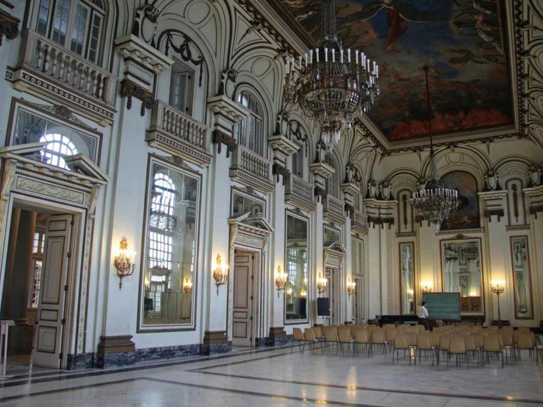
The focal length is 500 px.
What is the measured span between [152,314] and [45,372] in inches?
101

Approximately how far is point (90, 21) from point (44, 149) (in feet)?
10.1

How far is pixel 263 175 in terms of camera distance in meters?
15.0

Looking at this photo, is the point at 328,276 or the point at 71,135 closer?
the point at 71,135

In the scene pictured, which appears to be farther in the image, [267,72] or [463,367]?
[267,72]

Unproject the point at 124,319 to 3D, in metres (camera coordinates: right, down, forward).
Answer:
(-2.90, 2.30, 9.81)

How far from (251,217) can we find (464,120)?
1232 centimetres

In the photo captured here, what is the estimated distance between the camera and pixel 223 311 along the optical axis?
12.6m

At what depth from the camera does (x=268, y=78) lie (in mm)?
15609

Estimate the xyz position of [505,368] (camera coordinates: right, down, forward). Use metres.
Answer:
(4.85, 3.42, 10.32)

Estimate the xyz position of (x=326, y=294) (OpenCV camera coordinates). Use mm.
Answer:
(2126, 3514, 19293)

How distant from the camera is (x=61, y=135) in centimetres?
903

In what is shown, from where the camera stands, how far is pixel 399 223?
82.5ft

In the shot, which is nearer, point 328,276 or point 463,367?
point 463,367

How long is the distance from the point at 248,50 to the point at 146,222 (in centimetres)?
613

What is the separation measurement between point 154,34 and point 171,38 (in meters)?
0.69

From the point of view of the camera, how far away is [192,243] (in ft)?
39.6

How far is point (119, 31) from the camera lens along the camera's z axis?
1044cm

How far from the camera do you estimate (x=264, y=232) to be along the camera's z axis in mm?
14632

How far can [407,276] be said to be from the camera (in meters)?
24.4

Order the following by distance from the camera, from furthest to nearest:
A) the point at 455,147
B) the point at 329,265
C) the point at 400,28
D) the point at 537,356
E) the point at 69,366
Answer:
the point at 455,147, the point at 329,265, the point at 400,28, the point at 537,356, the point at 69,366

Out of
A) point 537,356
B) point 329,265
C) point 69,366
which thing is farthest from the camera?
point 329,265

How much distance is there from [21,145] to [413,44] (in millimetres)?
12230
